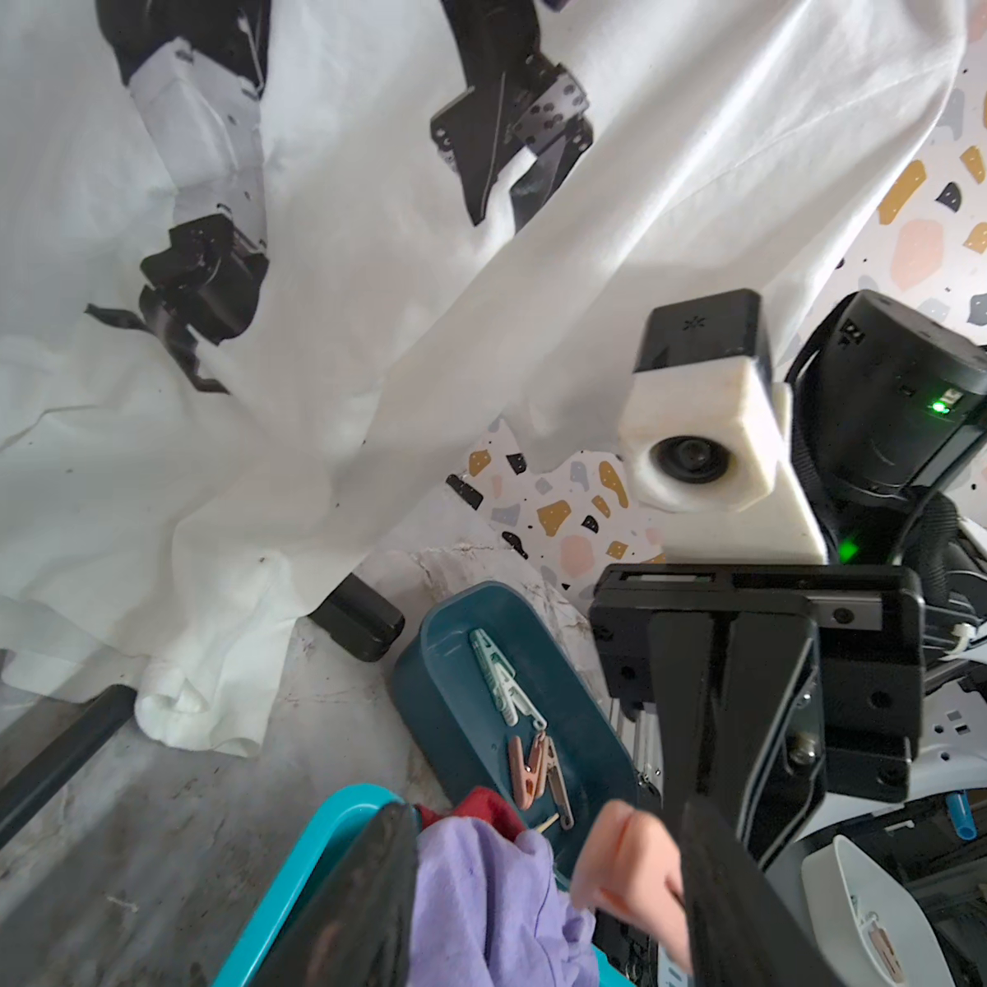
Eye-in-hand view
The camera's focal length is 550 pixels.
The horizontal offset in the image from the tool tip to the dark teal tray at (458,728) is 68 mm left.
The gripper's remaining advance to be level with the dark teal tray at (458,728) is 238 mm.
